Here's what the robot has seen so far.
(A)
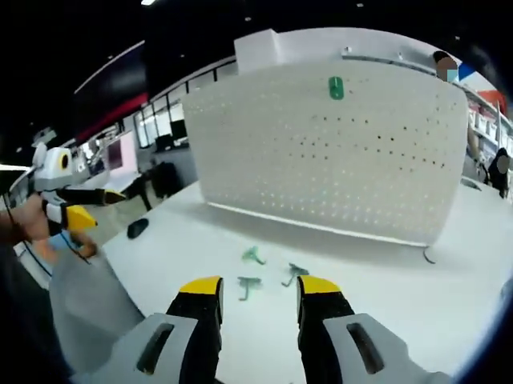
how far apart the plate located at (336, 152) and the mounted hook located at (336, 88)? 12.3 cm.
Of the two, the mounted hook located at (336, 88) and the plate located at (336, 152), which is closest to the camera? The mounted hook.
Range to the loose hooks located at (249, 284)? 28.4 cm.
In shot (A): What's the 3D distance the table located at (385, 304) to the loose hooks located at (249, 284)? 25.4 cm.
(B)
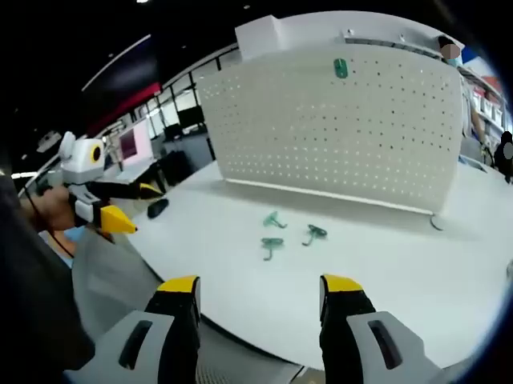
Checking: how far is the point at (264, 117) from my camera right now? 39.4 cm.
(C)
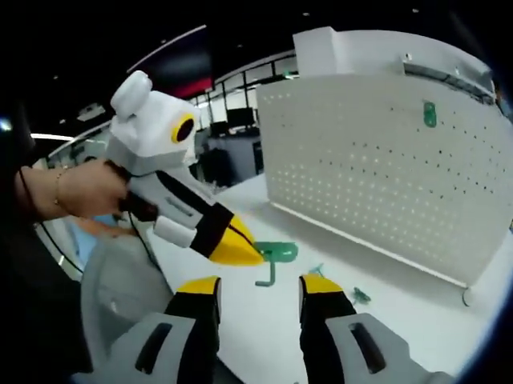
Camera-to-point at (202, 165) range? 275.6 cm.
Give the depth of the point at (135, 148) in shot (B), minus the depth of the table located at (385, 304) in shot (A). 54.1 cm.
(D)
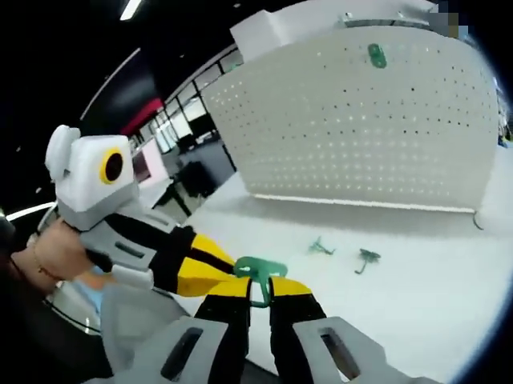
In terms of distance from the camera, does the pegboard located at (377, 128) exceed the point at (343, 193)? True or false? False.
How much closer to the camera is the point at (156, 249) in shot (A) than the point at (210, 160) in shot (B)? 198.7 cm.
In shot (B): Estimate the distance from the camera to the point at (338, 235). 31.3 cm.
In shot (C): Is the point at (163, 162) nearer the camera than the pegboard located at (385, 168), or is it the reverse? The point at (163, 162).
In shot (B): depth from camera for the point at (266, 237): 32.5 cm.
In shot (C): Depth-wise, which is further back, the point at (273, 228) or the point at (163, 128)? The point at (273, 228).
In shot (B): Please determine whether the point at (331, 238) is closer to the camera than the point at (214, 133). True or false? True.
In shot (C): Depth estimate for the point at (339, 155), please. 32.1 cm.
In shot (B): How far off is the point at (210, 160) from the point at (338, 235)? 232.2 cm.
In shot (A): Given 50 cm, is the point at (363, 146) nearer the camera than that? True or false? True.
